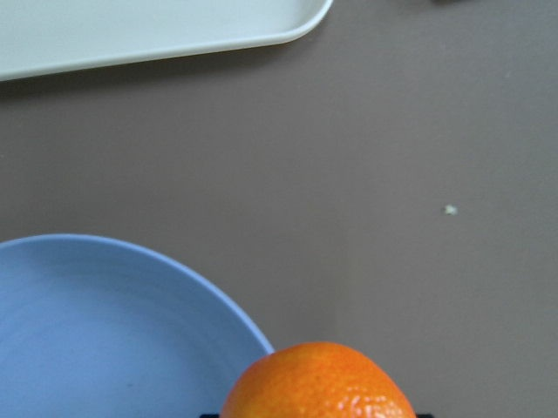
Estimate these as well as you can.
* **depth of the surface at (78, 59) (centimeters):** 21.4
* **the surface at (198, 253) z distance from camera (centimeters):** 21.5
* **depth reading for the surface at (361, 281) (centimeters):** 21.2
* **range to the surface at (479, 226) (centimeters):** 21.1
